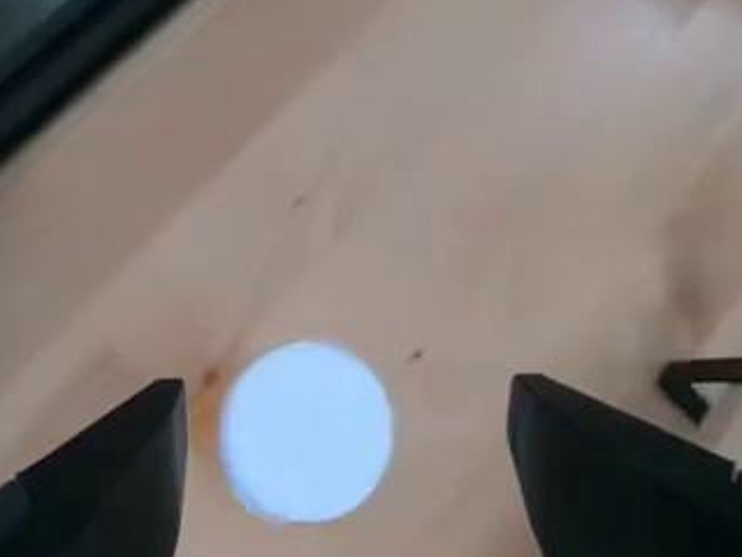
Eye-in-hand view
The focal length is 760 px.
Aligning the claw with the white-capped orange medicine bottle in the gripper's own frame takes 3 mm to the left and 45 mm down.
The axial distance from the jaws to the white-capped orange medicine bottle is 71 mm.
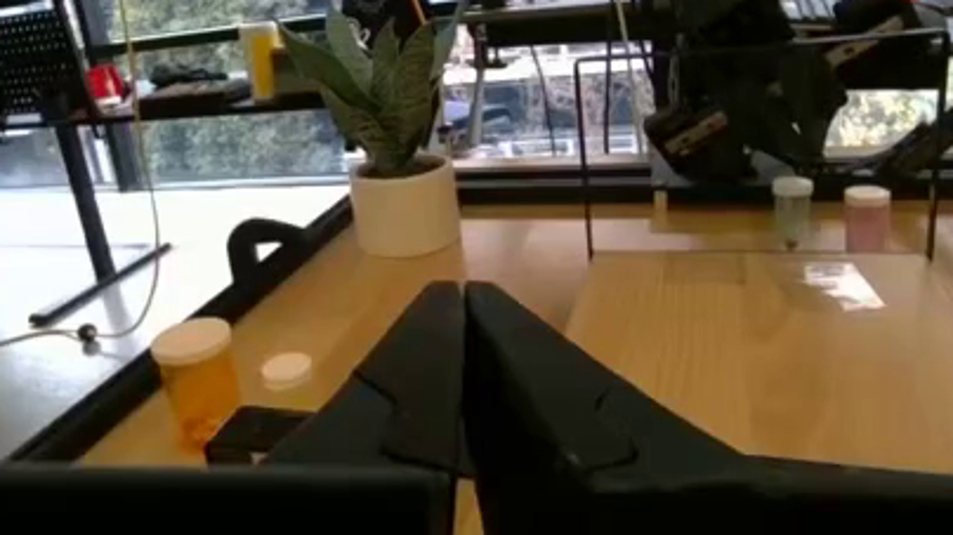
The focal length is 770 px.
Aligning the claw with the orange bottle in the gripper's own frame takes 120 mm to the left and 192 mm down.
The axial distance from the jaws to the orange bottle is 274 mm.
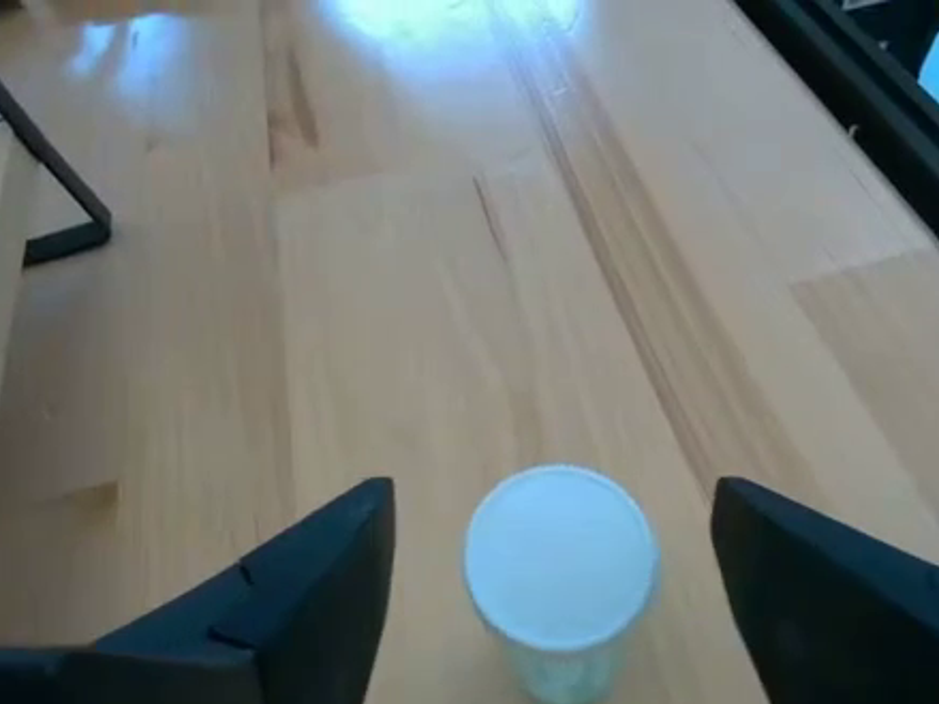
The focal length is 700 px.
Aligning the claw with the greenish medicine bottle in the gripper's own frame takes 1 mm to the right and 0 mm down.
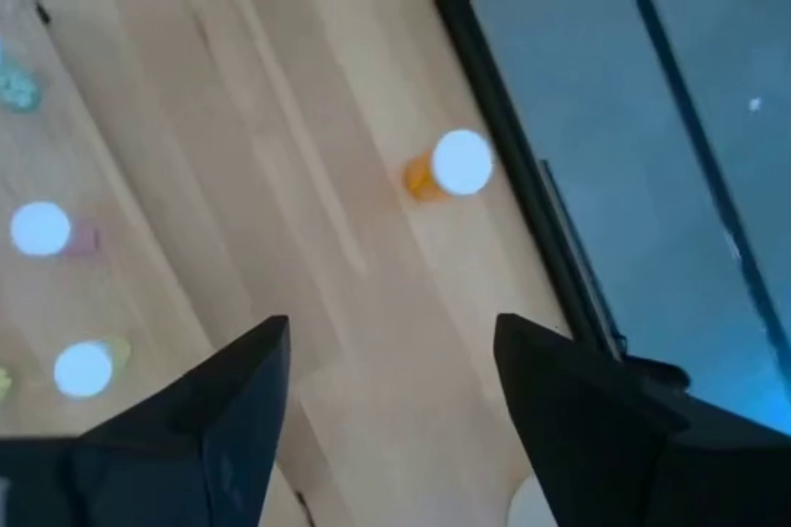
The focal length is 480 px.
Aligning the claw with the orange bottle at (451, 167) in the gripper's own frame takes 64 mm to the right and 2 mm up.
